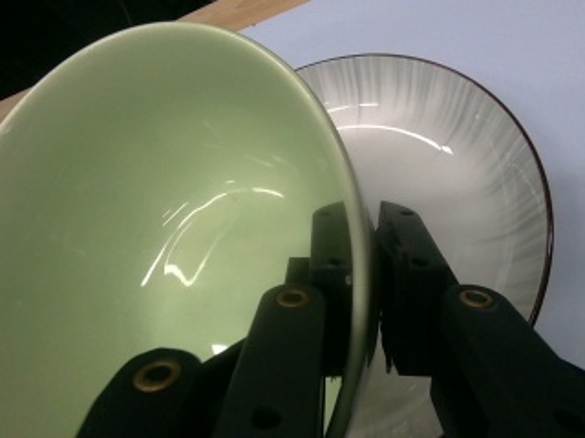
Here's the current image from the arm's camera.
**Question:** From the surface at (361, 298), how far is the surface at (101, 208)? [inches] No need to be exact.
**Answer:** 6 inches

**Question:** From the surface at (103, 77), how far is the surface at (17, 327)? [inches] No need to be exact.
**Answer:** 4 inches

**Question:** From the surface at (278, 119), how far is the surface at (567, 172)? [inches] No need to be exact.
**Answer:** 5 inches

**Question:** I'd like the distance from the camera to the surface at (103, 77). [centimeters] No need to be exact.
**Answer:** 14 centimeters

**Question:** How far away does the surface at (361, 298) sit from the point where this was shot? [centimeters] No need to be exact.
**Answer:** 8 centimeters

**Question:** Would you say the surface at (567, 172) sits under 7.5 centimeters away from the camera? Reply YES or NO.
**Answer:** NO

